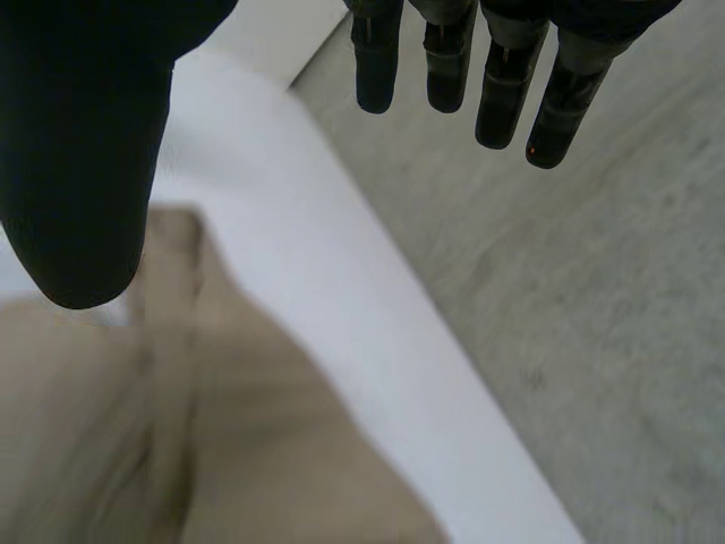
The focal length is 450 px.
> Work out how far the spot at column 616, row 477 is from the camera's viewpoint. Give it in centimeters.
Approximately 58.3 cm.
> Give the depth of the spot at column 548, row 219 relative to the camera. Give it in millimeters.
Approximately 663 mm.
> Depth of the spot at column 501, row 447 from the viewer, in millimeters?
Approximately 597 mm.
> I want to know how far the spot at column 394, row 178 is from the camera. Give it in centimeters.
Approximately 82.6 cm.
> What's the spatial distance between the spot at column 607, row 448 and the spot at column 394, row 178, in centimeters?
Approximately 53.9 cm.
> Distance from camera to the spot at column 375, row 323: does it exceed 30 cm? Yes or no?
Yes.
